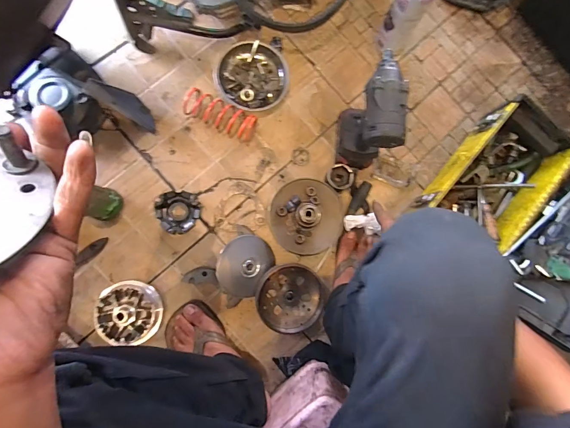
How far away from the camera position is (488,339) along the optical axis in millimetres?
227

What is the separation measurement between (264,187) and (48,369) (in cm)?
54.3

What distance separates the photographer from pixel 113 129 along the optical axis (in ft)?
2.33

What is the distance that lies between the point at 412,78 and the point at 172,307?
2.346ft

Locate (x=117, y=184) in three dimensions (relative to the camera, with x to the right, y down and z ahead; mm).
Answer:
(-328, -58, 698)

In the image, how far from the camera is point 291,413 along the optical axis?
1.836 ft

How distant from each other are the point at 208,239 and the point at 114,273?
0.19 meters

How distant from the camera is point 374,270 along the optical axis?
27.3 centimetres

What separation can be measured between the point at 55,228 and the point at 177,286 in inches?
20.23

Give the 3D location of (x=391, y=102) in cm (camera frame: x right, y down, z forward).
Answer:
(15.6, -16.3, 48.2)

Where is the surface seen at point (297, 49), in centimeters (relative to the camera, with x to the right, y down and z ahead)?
(3.0, -36.6, 74.9)

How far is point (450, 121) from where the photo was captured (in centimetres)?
74.8

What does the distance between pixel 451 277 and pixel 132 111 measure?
2.181ft

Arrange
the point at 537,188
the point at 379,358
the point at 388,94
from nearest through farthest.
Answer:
1. the point at 379,358
2. the point at 388,94
3. the point at 537,188

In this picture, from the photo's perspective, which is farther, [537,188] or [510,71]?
[510,71]

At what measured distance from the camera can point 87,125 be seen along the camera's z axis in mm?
685

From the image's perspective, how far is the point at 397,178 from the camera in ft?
2.37

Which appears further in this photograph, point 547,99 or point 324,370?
point 547,99

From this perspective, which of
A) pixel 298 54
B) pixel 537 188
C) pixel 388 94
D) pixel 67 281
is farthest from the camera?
pixel 298 54

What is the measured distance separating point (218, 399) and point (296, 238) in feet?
1.01

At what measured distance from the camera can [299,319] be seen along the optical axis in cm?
66.9

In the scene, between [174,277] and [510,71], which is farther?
[510,71]

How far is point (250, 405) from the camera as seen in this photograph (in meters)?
0.56
